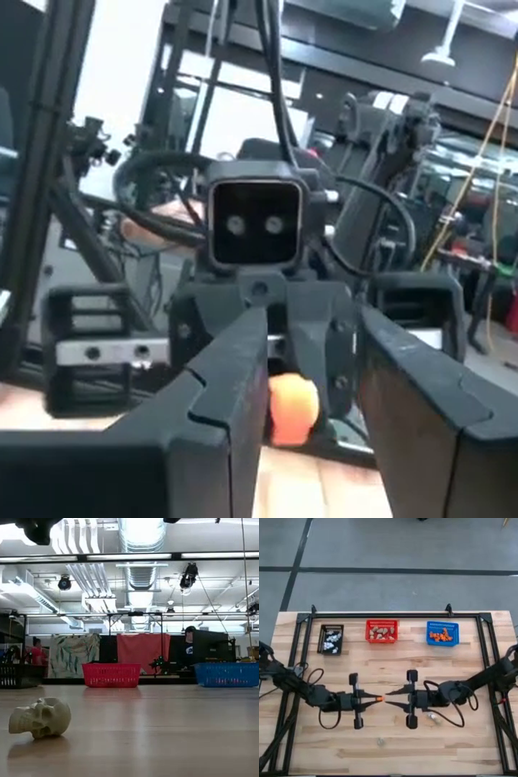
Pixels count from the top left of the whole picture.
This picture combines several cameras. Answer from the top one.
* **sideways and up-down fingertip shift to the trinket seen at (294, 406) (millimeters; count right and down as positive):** [-6, 26]
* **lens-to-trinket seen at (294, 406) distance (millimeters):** 125
